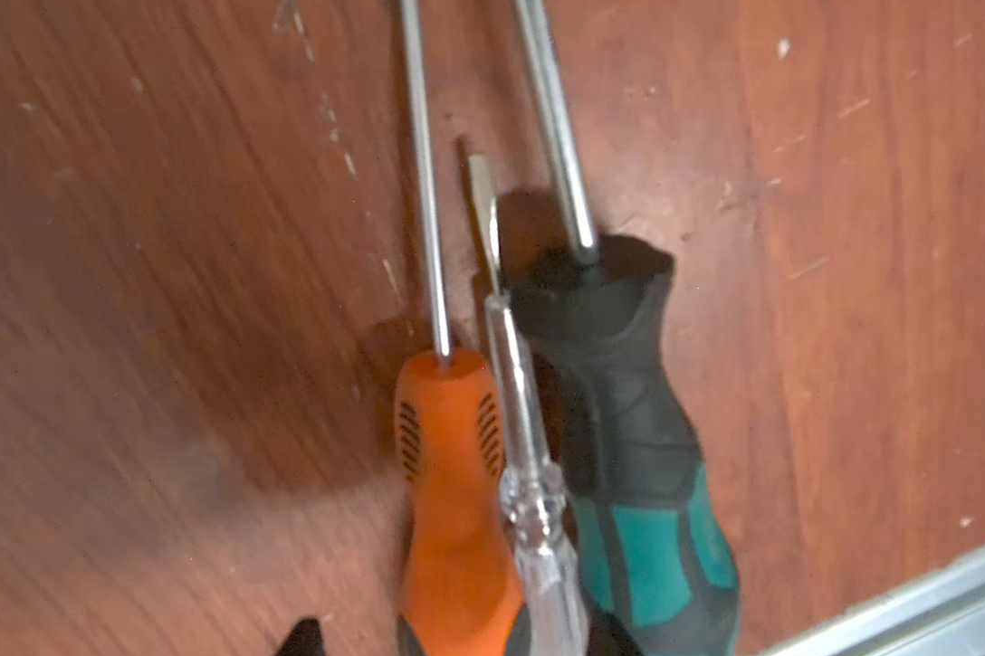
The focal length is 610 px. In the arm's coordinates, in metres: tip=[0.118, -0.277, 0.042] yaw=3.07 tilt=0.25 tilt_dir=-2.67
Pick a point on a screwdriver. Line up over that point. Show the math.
Screwdriver: at (592, 299)
Spot straight below the gripper: (456, 592)
Gap right in the image ≈ 0.022 m
Gap up in the image ≈ 0.045 m
Image right, in the arm's axes = (cos(yaw), sin(yaw)) = (cos(3.07), sin(3.07)) = (-0.997, 0.072)
Image up, in the arm's axes = (-sin(yaw), cos(yaw)) = (-0.072, -0.997)
Move = gap right · image right + gap up · image up = 0.022 · (-0.997, 0.072) + 0.045 · (-0.072, -0.997) = (-0.025, -0.043) m
New position = tip + move = (0.118, -0.277) + (-0.025, -0.043) = (0.093, -0.320) m
Distance to move = √((-0.025)² + (-0.043)²) = 0.050 m
Lined up to begin with (within 0.02 m)? 0.050 ≥ 0.02, so no
